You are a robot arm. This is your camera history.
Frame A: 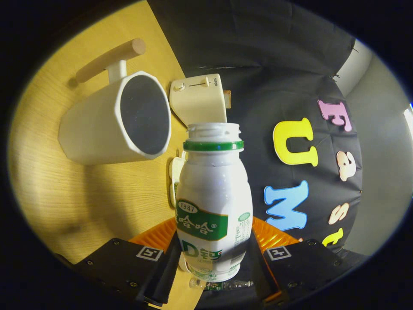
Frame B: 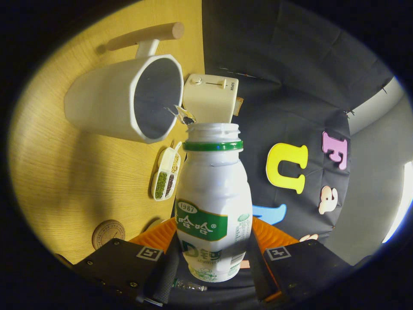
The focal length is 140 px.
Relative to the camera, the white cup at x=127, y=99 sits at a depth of 8 centimetres.
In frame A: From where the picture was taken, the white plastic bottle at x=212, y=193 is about 7 centimetres away.
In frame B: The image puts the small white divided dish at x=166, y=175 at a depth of 43 centimetres.
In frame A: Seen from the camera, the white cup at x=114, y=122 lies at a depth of 9 centimetres.
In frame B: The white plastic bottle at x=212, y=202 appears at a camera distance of 7 centimetres.
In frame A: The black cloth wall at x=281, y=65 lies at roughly 83 centimetres from the camera.
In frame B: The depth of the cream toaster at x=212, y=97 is 36 centimetres.
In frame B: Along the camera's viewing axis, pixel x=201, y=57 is 50 centimetres out.
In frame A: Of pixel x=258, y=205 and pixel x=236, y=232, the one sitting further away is pixel x=258, y=205.
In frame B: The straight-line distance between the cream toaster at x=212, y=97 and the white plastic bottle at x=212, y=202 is 36 centimetres.
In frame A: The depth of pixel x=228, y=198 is 7 centimetres.
